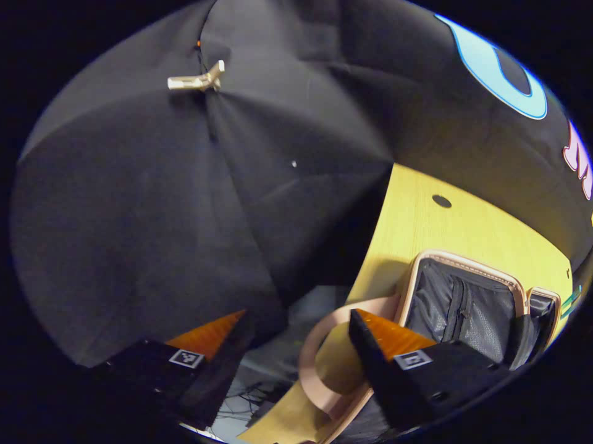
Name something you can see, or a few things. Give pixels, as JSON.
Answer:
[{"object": "black cloth wall", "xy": [155, 203]}]

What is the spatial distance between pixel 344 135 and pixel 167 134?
342mm

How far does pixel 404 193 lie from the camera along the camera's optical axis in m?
0.403

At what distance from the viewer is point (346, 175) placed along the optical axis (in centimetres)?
46.1

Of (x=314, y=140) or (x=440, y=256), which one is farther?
(x=314, y=140)

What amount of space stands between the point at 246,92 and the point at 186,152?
0.483 ft

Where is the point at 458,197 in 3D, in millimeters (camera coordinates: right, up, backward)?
(422, 77, -394)

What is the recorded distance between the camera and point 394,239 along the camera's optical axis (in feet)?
1.029

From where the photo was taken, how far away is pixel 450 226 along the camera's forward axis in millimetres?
328

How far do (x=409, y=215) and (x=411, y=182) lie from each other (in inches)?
5.41

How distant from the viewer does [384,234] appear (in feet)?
1.062

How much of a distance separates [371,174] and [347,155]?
0.343 feet

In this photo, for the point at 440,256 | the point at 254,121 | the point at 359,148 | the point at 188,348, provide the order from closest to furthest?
the point at 188,348
the point at 440,256
the point at 254,121
the point at 359,148

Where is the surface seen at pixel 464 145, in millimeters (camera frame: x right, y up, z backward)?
(391, 212, -308)

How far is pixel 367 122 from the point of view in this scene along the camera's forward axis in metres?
0.384

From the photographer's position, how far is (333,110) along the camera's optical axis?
33.9 cm

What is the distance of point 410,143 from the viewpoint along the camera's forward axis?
1.315 feet

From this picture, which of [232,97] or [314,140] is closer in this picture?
[232,97]
